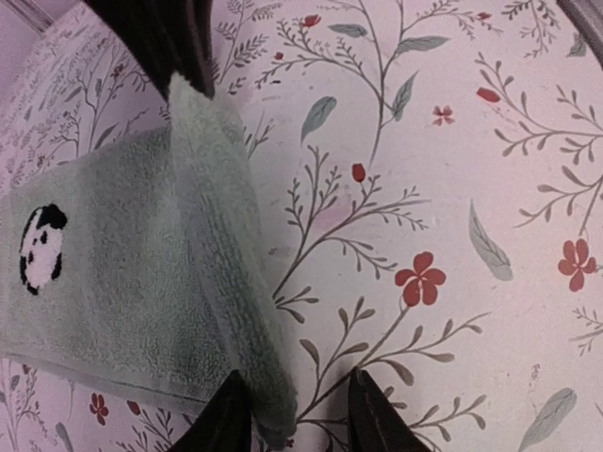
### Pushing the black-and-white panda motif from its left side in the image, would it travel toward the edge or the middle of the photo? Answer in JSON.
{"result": "the middle"}

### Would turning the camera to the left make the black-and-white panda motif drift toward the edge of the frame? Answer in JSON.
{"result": "no"}

